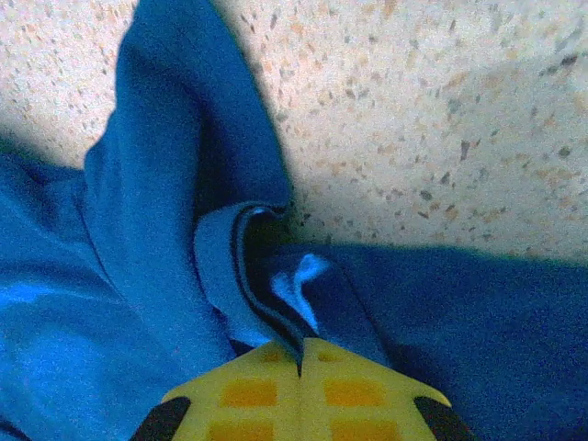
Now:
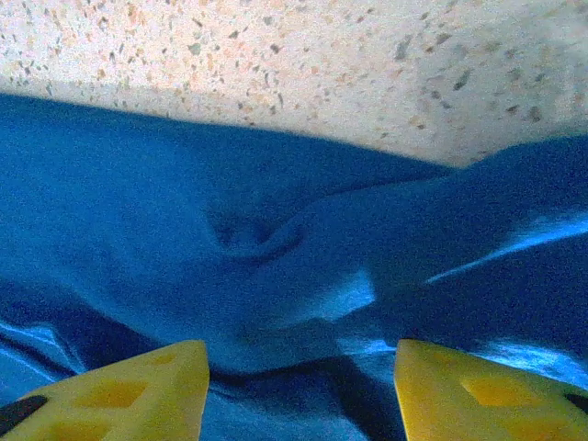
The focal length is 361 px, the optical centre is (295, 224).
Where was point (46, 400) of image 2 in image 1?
on the gripper
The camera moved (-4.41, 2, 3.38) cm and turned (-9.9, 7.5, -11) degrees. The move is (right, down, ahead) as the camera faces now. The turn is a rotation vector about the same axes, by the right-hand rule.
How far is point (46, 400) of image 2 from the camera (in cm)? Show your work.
Same point in image 1: it moves with the camera, so can't triangulate
Depth by eye ~ 6.3 cm
